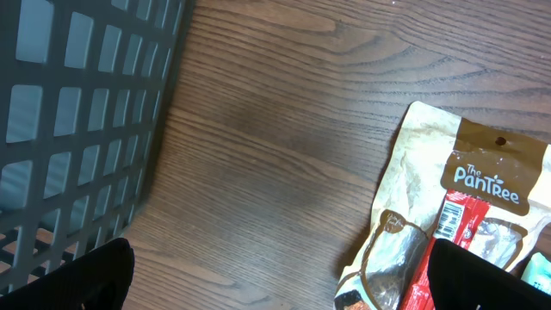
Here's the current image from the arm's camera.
Q1. What about the grey basket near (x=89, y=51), within 50 mm of the jaw tips? (yes/no)
A1. No.

